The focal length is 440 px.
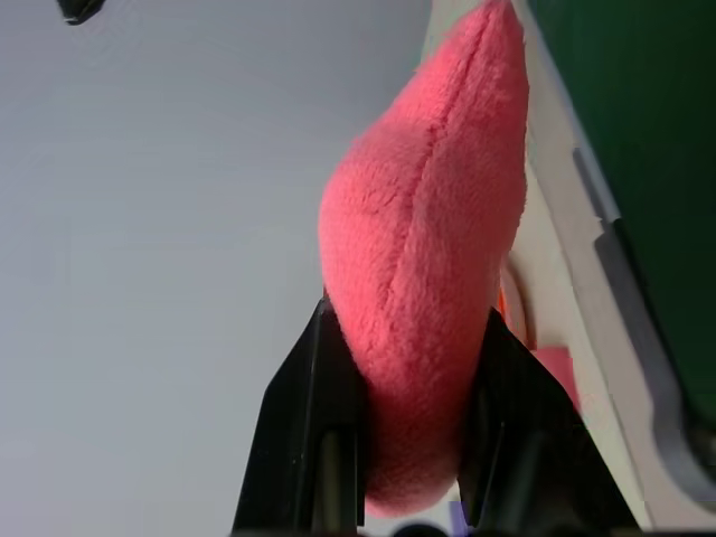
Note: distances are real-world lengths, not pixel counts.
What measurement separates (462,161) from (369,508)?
0.059 m

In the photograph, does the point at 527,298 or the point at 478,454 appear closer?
the point at 478,454

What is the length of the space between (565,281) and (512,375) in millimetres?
260

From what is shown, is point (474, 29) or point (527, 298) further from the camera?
point (527, 298)

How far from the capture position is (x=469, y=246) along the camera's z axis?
0.066 metres

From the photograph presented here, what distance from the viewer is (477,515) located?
2.60 inches

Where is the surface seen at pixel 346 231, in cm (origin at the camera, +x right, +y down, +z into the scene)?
(-0.2, -0.6, 6.8)

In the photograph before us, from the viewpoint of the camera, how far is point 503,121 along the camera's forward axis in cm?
7.6

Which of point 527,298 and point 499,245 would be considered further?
point 527,298

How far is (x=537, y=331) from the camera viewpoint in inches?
13.15

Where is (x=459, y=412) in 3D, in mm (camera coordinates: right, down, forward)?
(15, 21, 65)

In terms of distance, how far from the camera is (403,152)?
71 mm

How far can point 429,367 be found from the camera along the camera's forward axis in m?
0.061

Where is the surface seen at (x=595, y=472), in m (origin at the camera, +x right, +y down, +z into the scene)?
(0.032, 0.027, 0.058)

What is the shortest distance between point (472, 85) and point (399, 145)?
1.7 centimetres

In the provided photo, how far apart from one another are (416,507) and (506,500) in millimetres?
17

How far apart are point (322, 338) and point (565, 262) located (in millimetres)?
271

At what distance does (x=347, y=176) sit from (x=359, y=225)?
1.0 cm

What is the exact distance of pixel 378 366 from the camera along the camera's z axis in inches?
2.41

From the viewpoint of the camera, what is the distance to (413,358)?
60 mm

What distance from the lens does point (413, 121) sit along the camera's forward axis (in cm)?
7.6
